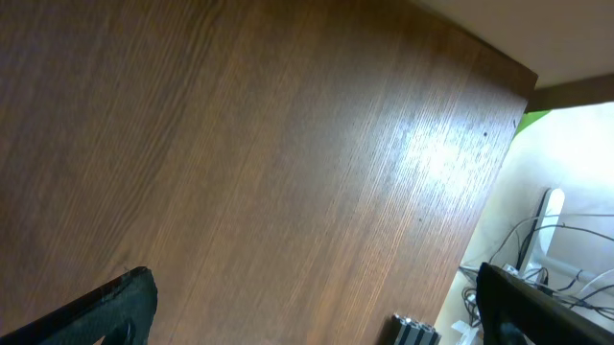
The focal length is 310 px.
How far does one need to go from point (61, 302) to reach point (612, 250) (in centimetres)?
174.7

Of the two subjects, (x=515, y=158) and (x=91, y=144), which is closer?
(x=91, y=144)

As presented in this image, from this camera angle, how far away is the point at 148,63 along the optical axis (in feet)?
1.039

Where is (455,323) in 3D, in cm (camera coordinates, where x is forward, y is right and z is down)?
(117.5, 57.5, 58.0)

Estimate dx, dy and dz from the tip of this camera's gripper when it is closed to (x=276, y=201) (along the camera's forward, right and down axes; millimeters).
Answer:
(259, -31, 0)

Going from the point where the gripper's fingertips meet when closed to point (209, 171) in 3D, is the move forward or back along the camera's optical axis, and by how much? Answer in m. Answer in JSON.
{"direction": "forward", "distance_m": 0.243}

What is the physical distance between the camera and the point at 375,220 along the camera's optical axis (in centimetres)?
37.9

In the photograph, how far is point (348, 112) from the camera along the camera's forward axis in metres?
0.361

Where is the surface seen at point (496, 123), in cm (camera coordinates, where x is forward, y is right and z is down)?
(39.8, 24.8, -6.2)

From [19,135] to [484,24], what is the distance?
0.507 meters

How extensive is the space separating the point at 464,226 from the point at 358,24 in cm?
28.5

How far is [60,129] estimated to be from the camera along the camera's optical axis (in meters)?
0.307

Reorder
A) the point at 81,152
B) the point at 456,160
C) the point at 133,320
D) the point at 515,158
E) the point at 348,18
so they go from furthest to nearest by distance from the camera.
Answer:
1. the point at 515,158
2. the point at 456,160
3. the point at 348,18
4. the point at 81,152
5. the point at 133,320

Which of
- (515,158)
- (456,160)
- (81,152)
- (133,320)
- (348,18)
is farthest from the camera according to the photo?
(515,158)

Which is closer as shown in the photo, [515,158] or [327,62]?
[327,62]

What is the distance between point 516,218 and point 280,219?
46.02 inches

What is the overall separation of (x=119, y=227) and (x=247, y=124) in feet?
0.566

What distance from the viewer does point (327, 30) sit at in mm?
349

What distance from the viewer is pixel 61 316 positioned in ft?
0.212

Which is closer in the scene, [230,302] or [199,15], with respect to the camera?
[199,15]

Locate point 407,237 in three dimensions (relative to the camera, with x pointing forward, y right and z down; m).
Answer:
(0.388, 0.129, 0.082)

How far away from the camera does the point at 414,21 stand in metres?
0.368

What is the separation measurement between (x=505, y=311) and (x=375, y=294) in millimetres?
332

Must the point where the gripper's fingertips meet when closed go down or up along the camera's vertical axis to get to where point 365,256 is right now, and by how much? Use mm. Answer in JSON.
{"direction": "down", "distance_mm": 69}

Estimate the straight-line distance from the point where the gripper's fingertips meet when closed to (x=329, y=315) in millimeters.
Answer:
317

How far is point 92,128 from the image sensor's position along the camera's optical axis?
0.312m

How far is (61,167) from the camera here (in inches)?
12.18
